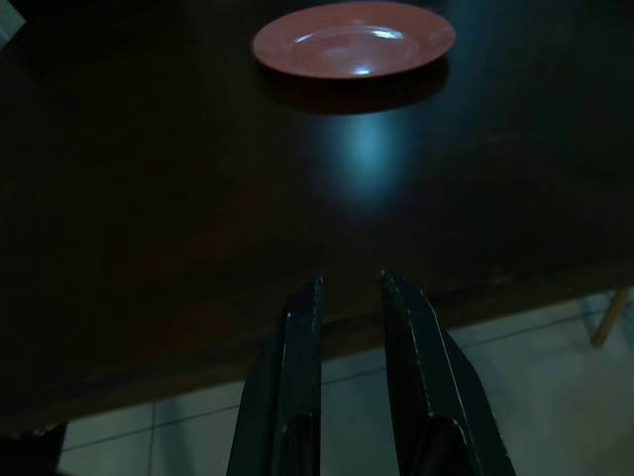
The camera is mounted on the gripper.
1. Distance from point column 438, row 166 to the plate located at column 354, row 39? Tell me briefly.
About 21.3 centimeters.
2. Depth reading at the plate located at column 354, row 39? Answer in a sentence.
That's 39.4 centimeters.
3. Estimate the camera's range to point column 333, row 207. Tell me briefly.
Close to 22.7 centimeters.
